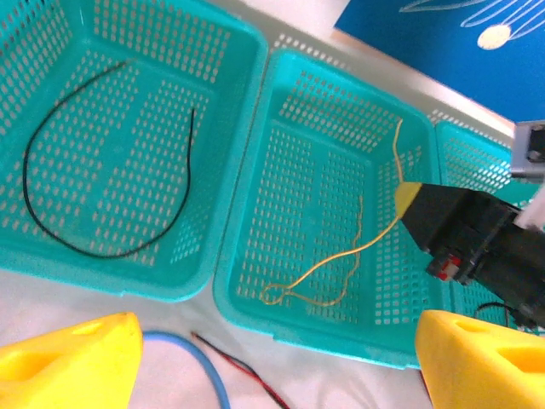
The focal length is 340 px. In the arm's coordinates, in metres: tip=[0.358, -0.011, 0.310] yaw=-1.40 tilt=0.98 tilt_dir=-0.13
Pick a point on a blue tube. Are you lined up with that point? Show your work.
Blue tube: at (150, 336)
Going straight down, the gripper lands at: (162, 361)
Offset right in the image ≈ -0.015 m
Offset up in the image ≈ 0.024 m
Image right, in the arm's axes = (cos(yaw), sin(yaw)) = (cos(-1.40), sin(-1.40)) = (0.170, -0.985)
Image up, in the arm's axes = (-sin(yaw), cos(yaw)) = (0.985, 0.170)
Move = offset right · image right + offset up · image up = -0.015 · (0.170, -0.985) + 0.024 · (0.985, 0.170) = (0.021, 0.019) m
Target = tip + move = (0.358, -0.011) + (0.021, 0.019) = (0.379, 0.008) m
Length of the move = √(0.021² + 0.019²) = 0.028 m
Lined up (within 0.02 m)? 0.028 ≥ 0.02, so no
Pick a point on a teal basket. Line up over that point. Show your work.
Teal basket: at (108, 172)
Going straight down, the gripper lands at: (162, 361)
Offset right in the image ≈ -0.087 m
Offset up in the image ≈ 0.198 m
Image right, in the arm's axes = (cos(yaw), sin(yaw)) = (cos(-1.40), sin(-1.40)) = (0.170, -0.985)
Image up, in the arm's axes = (-sin(yaw), cos(yaw)) = (0.985, 0.170)
Move = offset right · image right + offset up · image up = -0.087 · (0.170, -0.985) + 0.198 · (0.985, 0.170) = (0.180, 0.119) m
Target = tip + move = (0.358, -0.011) + (0.180, 0.119) = (0.538, 0.108) m
Length of the move = √(0.180² + 0.119²) = 0.216 m
Lined up already (within 0.02 m)? 0.216 ≥ 0.02, so no
